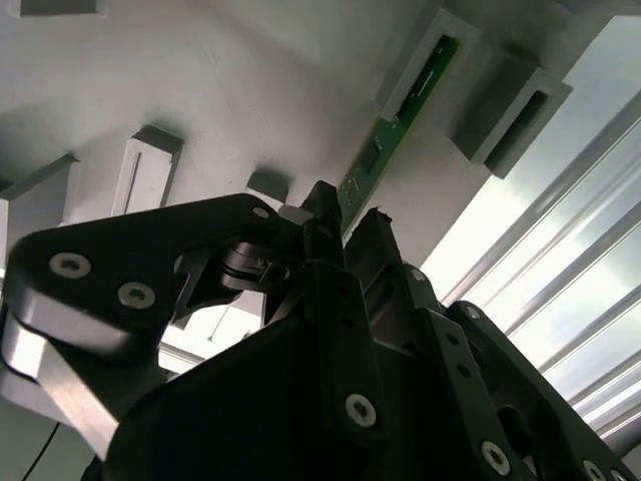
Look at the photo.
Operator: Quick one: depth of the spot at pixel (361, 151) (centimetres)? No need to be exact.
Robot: 16 cm or so.
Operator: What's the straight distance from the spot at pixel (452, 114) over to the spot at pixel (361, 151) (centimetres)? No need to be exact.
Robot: Somewhere around 4 cm.
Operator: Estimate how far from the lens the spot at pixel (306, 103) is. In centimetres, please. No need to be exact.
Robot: That's 15 cm.
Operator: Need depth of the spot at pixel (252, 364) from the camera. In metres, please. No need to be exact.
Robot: The camera is 0.07 m from the spot at pixel (252, 364).
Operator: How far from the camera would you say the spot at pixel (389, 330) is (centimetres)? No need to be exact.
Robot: Maybe 11 cm.
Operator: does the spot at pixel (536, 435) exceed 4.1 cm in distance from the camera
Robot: Yes.
